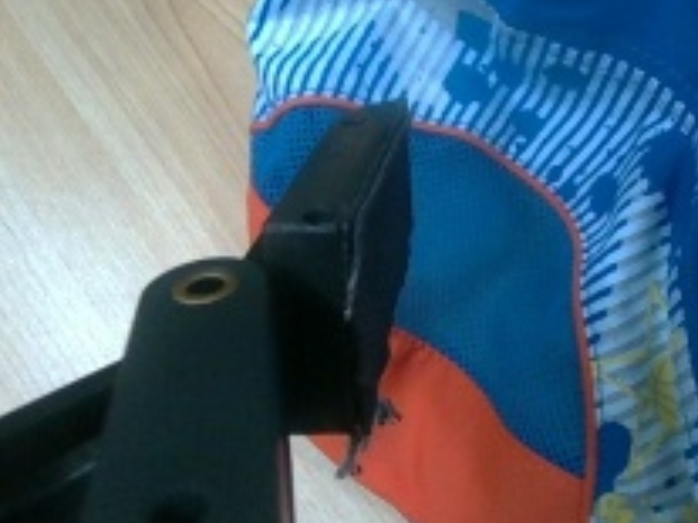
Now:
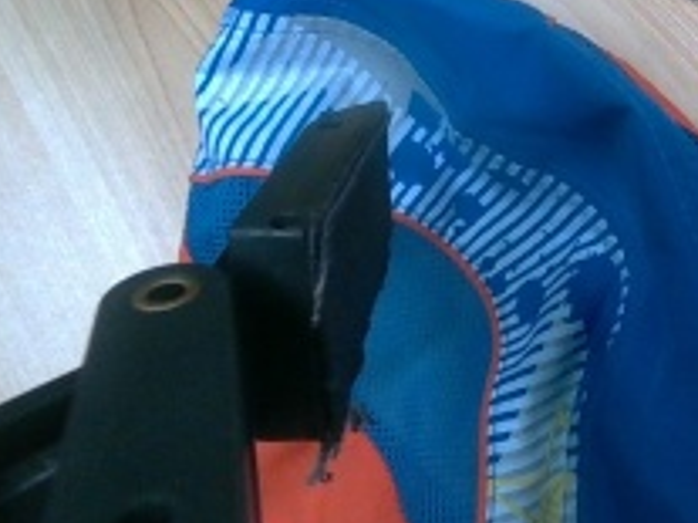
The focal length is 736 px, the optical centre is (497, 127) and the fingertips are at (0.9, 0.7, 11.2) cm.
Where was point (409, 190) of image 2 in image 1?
[467, 108]
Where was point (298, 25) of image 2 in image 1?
out of view
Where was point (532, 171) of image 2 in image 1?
[590, 54]
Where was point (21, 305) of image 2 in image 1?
[92, 291]
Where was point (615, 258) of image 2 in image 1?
[685, 126]
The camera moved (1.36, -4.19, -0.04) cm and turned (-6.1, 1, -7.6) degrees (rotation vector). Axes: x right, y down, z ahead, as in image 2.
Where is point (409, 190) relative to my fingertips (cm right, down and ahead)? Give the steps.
In image 1: (467, 108)
Lens distortion: small
With the camera's turn undone = (467, 108) rotated by (6.1, -1, 7.6) degrees = (462, 25)
Parallax in y = 25 - 190 = -165 px
Pixels from centre = 25 - 127 = -102 px
Depth = (focal length × move down - pixels from centre × move ahead) / parallax = (736 × (-4.19) - (-102) × (-0.04)) / (-165) = (-3083.84 - 4.08) / (-165) = -3087.92 / (-165) = 18.7 cm
Right of the camera = (x - centre x) × depth / focal length = (409 - 497) × 18.7 / 736 = -2.2 cm
Down from the camera = (y - centre y) × depth / focal length = (190 - 127) × 18.7 / 736 = 1.6 cm
From the fingertips = (right, down, depth) - fingertips = (-2.2, 1.6, 18.7) - (0.9, 0.7, 11.2) = (-3.1, 0.9, 7.5) cm
Between the fingers? no
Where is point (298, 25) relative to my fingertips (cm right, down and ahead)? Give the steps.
In image 1: out of view, so can't triangulate
Estimated depth ≈ 17.9 cm
Right of the camera = (x - centre x) × depth / focal length = (298 - 497) × 17.9 / 736 = -4.8 cm
Down from the camera = (y - centre y) × depth / focal length = (25 - 127) × 17.9 / 736 = -2.5 cm
From the fingertips = (right, down, depth) - fingertips = (-4.8, -2.5, 17.9) - (0.9, 0.7, 11.2) = (-5.7, -3.2, 6.7) cm
Between the fingers? no
